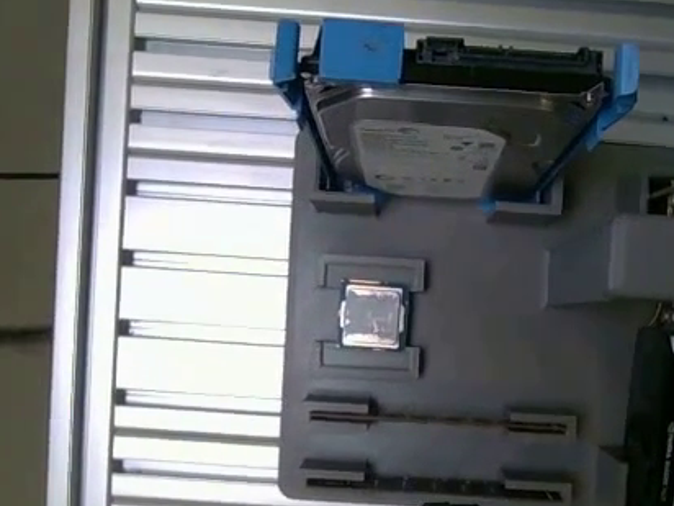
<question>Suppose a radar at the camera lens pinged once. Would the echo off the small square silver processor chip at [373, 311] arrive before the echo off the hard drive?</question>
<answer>no</answer>
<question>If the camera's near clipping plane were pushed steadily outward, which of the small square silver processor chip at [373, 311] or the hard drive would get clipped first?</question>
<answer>the hard drive</answer>
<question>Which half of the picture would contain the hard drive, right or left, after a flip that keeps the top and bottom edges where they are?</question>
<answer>left</answer>
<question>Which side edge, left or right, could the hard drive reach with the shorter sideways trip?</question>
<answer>right</answer>
